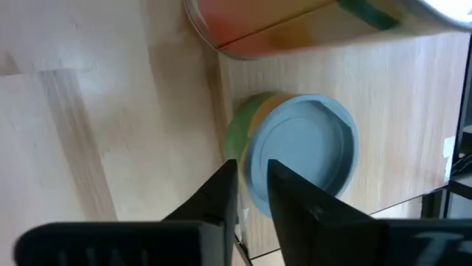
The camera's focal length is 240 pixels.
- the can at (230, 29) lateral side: left
